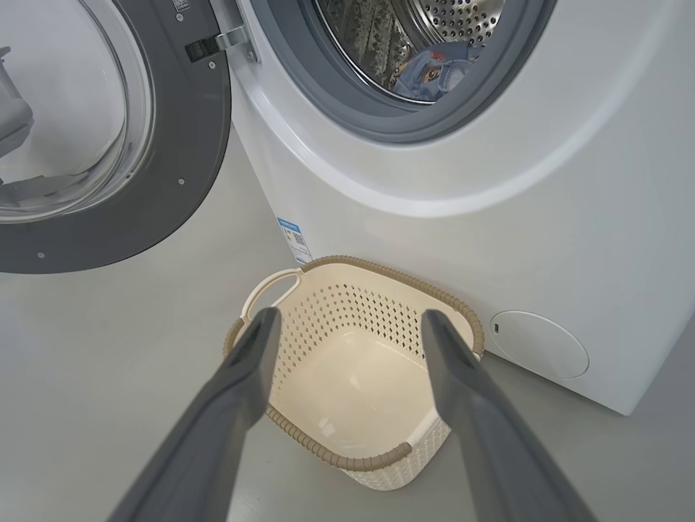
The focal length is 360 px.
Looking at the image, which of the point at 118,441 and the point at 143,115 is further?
the point at 118,441

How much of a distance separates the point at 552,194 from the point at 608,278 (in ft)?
0.270

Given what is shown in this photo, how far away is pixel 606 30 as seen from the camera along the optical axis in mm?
206

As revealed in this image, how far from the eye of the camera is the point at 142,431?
1.737 ft

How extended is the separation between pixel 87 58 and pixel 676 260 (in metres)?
0.532

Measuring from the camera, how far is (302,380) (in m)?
0.529

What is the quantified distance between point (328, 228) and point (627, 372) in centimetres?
39.4

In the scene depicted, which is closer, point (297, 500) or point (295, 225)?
point (297, 500)

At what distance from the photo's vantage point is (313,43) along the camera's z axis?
1.373 ft

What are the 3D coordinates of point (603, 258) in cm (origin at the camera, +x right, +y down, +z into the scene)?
(19.8, -0.2, 27.6)

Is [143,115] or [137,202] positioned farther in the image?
[137,202]

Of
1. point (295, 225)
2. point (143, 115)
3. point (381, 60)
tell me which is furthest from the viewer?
point (295, 225)

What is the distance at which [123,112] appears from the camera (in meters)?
0.384

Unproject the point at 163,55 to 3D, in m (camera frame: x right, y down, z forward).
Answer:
(-0.207, -0.230, 0.386)

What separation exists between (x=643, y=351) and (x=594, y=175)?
0.559ft

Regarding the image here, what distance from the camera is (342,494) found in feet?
1.320

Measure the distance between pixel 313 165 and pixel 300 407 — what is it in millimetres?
334

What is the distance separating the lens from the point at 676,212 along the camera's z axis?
0.224 meters

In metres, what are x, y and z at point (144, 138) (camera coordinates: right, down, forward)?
(-0.242, -0.145, 0.411)

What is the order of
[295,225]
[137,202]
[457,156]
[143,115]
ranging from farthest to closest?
[295,225] > [137,202] > [143,115] > [457,156]

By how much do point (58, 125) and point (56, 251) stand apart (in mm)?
168

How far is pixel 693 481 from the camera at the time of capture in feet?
1.069

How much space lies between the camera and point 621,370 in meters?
0.332
